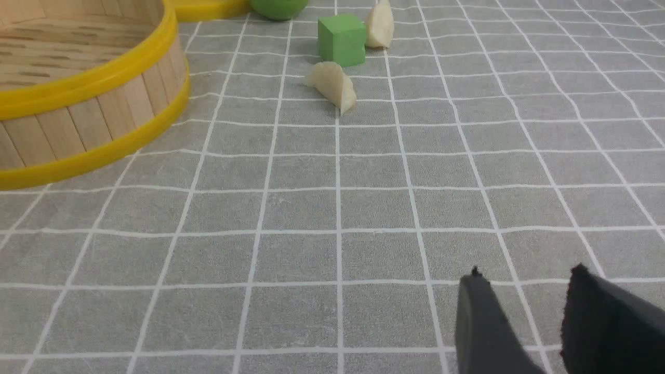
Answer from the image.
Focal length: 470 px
How far away from the viewer does the steamer at (94, 115) sit? No need to be exact.
31 cm
I want to know how far the green cube at (342, 39) is from the camera. No need to be exact.
43 cm
Determine the additional camera distance of the spot at pixel (95, 139) over the spot at pixel (155, 249). No need to be exact.
4 cm
How far from the camera would you say the spot at pixel (622, 103) is? No need to be exact.
40 cm
From the camera, how far is the spot at pixel (71, 212)? No need to be exact.
30 cm
